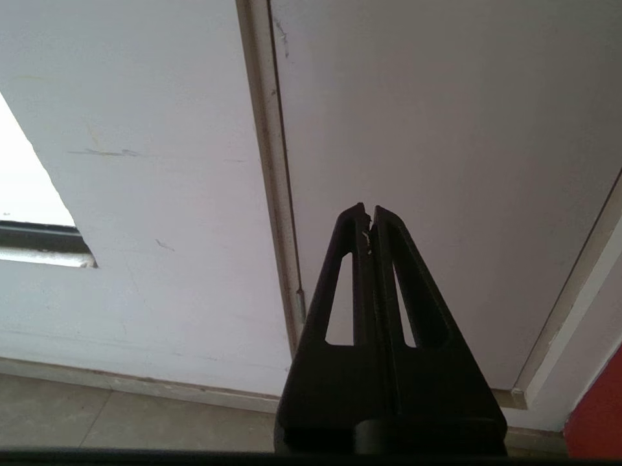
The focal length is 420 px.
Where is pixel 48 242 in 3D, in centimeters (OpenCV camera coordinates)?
(-56.9, 2.1, 94.7)

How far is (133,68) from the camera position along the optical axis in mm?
593

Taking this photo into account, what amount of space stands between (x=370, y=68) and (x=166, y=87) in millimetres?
285

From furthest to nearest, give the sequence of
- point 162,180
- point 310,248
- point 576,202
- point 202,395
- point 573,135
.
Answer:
1. point 202,395
2. point 310,248
3. point 162,180
4. point 576,202
5. point 573,135

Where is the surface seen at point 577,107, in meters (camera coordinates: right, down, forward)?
(0.351, -0.166, 0.537)

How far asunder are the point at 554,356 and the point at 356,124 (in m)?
0.625

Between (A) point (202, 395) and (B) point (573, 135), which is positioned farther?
(A) point (202, 395)

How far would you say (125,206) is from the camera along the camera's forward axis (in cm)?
76.8

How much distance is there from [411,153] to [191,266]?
0.480 metres

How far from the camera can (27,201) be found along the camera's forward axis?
92.3cm

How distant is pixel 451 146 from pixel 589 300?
1.263 ft

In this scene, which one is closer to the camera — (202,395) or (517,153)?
(517,153)

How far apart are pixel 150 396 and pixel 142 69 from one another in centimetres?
97.9

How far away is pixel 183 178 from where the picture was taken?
0.702m

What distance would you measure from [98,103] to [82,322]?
643 millimetres

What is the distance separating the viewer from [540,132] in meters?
0.569

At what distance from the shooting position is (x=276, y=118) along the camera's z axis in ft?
2.097

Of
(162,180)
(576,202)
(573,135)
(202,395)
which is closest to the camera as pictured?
(573,135)

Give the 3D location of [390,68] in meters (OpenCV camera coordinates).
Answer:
(0.106, -0.217, 0.555)

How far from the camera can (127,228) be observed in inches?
31.73

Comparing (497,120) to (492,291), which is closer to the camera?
(497,120)

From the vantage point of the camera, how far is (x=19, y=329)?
1.158m

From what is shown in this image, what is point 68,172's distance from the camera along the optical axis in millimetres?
741
